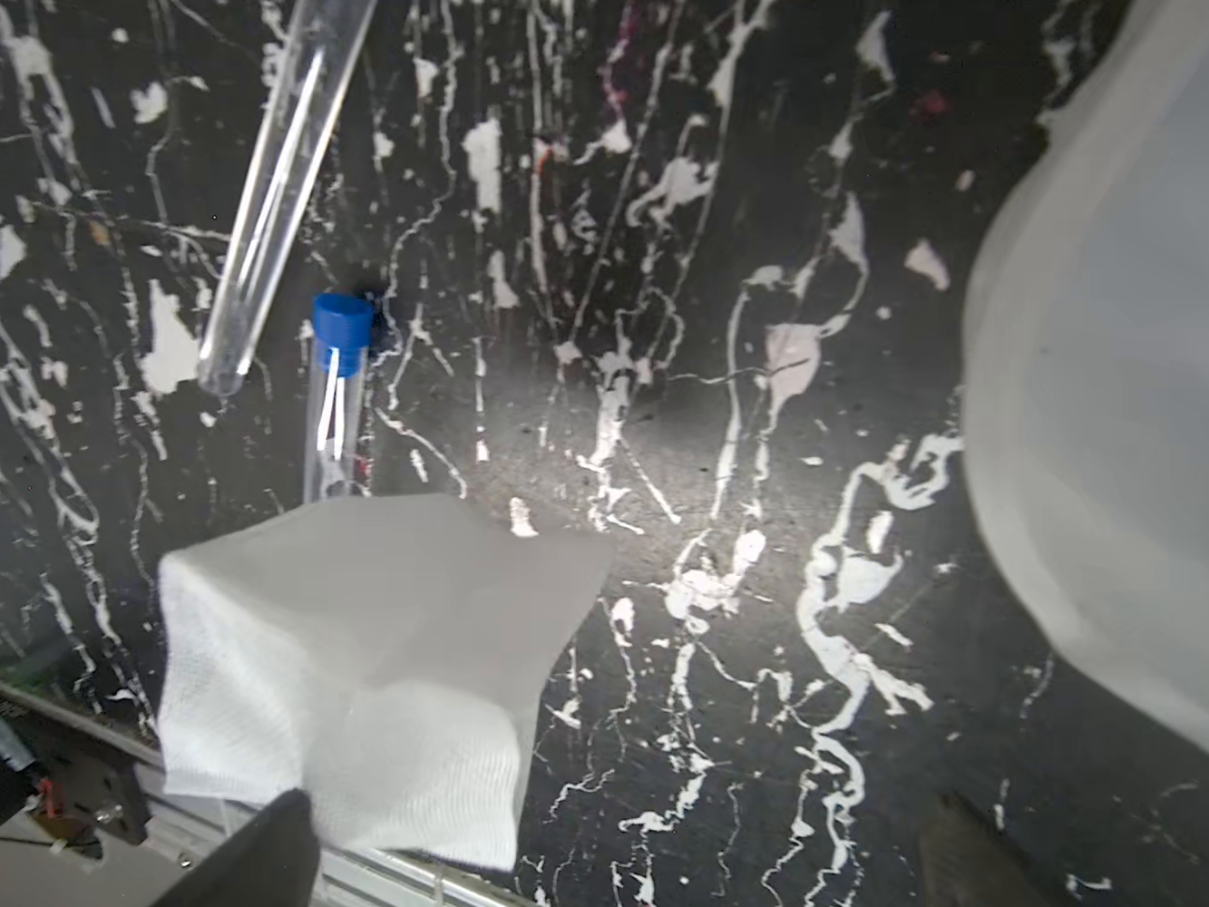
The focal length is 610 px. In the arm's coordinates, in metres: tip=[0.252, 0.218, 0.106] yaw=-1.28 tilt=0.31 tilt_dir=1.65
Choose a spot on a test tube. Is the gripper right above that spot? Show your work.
Test tube: pixel (305, 91)
Going straight down, the gripper lands at: (724, 531)
Gap right in the image ~ -0.122 m
Gap up in the image ~ 0.109 m
Image right, in the arm's axes = (cos(yaw), sin(yaw)) = (cos(-1.28), sin(-1.28)) = (0.287, -0.958)
Image up, in the arm's axes = (-sin(yaw), cos(yaw)) = (0.958, 0.287)
Move = gap right * image right + gap up * image up = -0.122 * (0.287, -0.958) + 0.109 * (0.958, 0.287) = (0.069, 0.148) m
New position = tip + move = (0.252, 0.218) + (0.069, 0.148) = (0.321, 0.366) m
Length of the move = sqrt(0.069**2 + 0.148**2) = 0.163 m
Lined up (within 0.02 m)? 0.163 >= 0.02, so no
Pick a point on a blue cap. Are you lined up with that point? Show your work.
Blue cap: pixel (341, 314)
Going straight down, the gripper lands at: (724, 531)
Gap right in the image ~ -0.112 m
Gap up in the image ~ 0.055 m
Image right, in the arm's axes = (cos(yaw), sin(yaw)) = (cos(-1.28), sin(-1.28)) = (0.287, -0.958)
Image up, in the arm's axes = (-sin(yaw), cos(yaw)) = (0.958, 0.287)
Move = gap right * image right + gap up * image up = -0.112 * (0.287, -0.958) + 0.055 * (0.958, 0.287) = (0.021, 0.123) m
New position = tip + move = (0.252, 0.218) + (0.021, 0.123) = (0.273, 0.341) m
Length of the move = sqrt(0.021**2 + 0.123**2) = 0.125 m
Lined up (within 0.02 m)? 0.125 >= 0.02, so no
